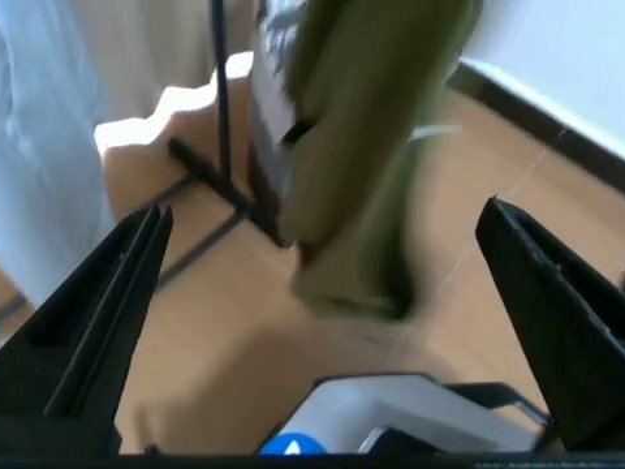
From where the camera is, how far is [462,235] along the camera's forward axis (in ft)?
3.43

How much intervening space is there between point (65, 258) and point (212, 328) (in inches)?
17.98

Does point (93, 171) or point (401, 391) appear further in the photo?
point (401, 391)

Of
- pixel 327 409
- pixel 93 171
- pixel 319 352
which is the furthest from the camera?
pixel 319 352

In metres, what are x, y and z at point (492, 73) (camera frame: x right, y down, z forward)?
(0.503, -0.451, 1.213)

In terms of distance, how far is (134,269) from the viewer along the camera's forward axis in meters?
0.12

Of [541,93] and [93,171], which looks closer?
[93,171]

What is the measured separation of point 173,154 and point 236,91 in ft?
0.81

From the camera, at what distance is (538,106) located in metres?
1.17

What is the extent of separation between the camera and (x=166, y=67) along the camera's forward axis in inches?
37.24

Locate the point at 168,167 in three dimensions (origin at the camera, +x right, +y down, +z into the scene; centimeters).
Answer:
(-34.2, -15.9, 99.3)

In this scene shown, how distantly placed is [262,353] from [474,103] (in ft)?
3.12

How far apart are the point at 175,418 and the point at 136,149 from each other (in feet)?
2.02

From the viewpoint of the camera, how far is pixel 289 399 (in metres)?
0.80

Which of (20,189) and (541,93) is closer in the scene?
(20,189)

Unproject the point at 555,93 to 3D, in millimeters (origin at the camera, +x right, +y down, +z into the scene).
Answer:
(630, -368, 1132)

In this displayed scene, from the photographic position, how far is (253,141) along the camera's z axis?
0.84 m

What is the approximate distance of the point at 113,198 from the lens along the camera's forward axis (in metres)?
0.93

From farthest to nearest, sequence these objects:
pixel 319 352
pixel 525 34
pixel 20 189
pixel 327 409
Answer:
pixel 525 34 > pixel 319 352 > pixel 327 409 > pixel 20 189

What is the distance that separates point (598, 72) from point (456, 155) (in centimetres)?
36.2

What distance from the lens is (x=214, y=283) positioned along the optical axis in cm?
87.8

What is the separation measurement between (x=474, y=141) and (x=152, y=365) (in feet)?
3.25

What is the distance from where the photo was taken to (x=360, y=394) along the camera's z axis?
58.0 cm
